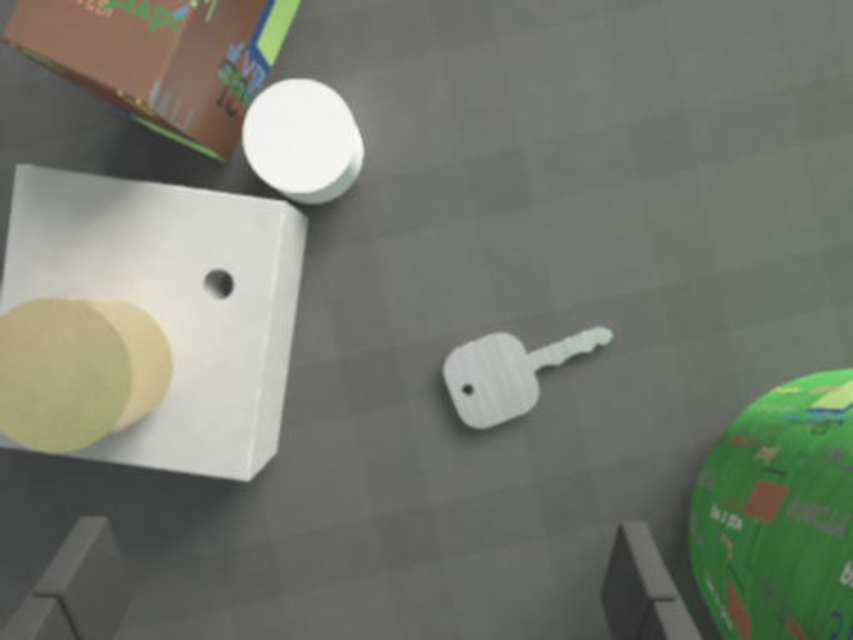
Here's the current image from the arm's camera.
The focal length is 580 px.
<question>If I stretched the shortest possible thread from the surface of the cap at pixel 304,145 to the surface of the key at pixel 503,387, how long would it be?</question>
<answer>0.061 meters</answer>
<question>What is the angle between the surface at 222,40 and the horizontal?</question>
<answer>90°</answer>
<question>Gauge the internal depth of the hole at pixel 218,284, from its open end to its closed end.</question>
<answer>0.013 meters</answer>
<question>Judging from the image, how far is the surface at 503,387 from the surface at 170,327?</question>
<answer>0.099 meters</answer>
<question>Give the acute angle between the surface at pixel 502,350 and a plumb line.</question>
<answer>90°</answer>
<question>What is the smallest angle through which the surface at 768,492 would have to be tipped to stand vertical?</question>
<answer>11°</answer>
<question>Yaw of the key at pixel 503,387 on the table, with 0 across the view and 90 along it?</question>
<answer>22°</answer>
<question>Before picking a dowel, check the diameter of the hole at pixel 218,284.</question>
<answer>0.008 meters</answer>
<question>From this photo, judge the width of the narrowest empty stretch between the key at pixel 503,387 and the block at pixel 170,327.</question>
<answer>0.049 meters</answer>
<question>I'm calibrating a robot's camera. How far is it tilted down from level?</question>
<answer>88°</answer>
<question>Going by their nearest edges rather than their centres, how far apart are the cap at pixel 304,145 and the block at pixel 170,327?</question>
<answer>0.005 meters</answer>
